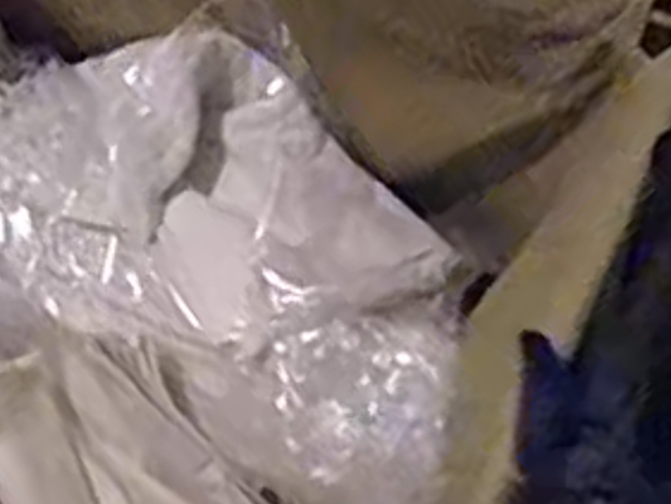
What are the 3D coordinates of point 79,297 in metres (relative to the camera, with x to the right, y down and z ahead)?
(-0.214, 0.038, 1.129)

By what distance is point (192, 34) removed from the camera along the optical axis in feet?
3.815

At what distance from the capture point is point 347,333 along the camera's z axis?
1.033 metres

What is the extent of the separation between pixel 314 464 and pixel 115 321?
20.8cm

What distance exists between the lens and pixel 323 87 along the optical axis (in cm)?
116.3

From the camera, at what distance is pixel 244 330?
107.1 cm

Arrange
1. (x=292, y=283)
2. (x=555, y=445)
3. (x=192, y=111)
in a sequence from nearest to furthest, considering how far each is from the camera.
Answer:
(x=555, y=445)
(x=292, y=283)
(x=192, y=111)

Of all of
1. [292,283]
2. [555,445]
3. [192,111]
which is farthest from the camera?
[192,111]

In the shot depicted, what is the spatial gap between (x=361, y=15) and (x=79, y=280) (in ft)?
1.047

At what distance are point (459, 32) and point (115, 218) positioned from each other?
0.333 m

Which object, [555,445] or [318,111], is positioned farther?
[318,111]

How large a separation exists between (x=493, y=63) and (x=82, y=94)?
374mm

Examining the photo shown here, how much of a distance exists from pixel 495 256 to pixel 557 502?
637 millimetres

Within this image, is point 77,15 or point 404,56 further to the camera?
point 77,15

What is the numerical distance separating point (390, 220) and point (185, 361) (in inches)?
9.28

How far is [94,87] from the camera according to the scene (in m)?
1.175

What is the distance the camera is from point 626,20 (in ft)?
2.951

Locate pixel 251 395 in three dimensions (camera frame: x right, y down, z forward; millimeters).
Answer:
(-67, 116, 1094)

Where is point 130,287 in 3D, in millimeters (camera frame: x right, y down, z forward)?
(-170, 30, 1122)

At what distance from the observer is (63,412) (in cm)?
111.8

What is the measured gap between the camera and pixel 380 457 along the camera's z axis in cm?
103.6

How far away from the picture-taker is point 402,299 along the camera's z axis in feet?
3.502

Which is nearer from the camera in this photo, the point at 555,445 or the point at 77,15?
the point at 555,445
